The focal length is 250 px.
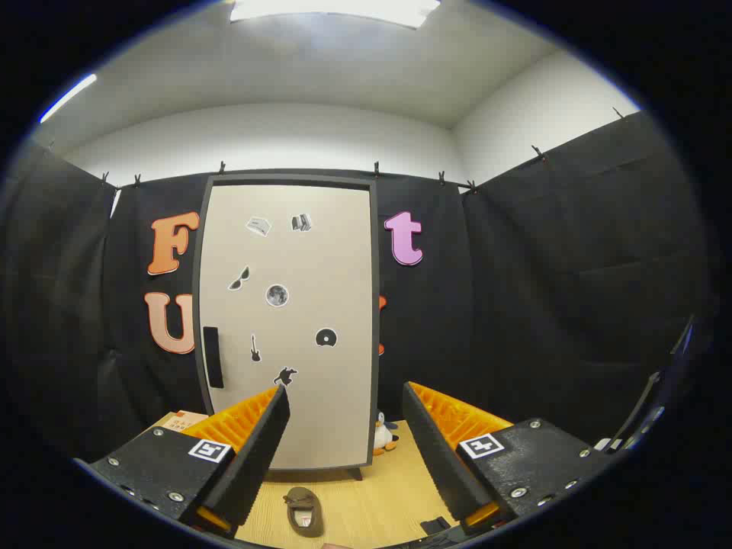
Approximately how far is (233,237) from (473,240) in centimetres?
110.2

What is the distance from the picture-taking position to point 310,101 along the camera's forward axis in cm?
129.7

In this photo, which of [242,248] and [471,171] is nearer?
[242,248]

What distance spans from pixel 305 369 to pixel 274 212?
36.6 cm

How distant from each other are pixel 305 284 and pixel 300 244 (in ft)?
0.30

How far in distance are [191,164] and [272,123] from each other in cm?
56.8

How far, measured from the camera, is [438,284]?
1206 mm

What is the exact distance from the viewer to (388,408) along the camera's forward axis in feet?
3.53

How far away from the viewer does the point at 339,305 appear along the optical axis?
1.580 feet

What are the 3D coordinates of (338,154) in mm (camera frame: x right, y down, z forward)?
(-146, -806, 1297)

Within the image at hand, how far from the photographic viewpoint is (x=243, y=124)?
1137 mm

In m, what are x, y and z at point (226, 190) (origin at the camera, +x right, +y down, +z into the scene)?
(-0.290, -0.210, 0.444)

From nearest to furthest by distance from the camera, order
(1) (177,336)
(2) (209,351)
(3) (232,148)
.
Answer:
1. (2) (209,351)
2. (1) (177,336)
3. (3) (232,148)

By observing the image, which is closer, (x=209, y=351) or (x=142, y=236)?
(x=209, y=351)

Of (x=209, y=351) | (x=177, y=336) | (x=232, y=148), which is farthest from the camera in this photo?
(x=232, y=148)

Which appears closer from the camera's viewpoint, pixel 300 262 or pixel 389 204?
pixel 300 262

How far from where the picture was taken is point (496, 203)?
103.2 cm

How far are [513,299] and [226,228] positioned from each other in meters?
1.07

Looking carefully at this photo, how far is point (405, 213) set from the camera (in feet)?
3.95

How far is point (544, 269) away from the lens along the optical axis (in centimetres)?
80.3

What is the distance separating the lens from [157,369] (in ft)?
2.35

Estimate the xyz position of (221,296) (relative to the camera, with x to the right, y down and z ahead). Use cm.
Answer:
(-27.8, 4.8, 42.4)

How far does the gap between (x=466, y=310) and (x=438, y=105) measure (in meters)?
1.56
